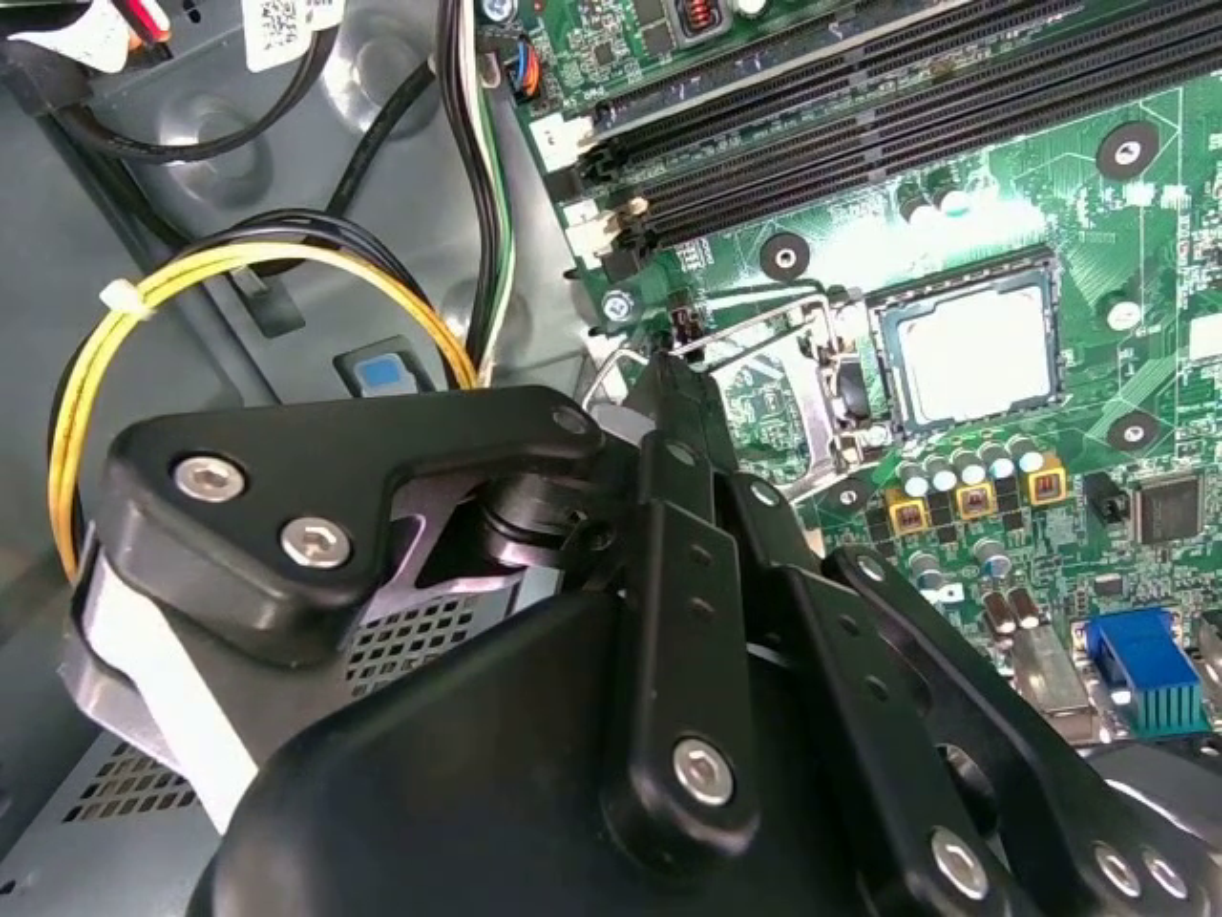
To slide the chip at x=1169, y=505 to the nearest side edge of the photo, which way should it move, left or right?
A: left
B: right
B
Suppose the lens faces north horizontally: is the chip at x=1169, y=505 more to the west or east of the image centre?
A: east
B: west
A
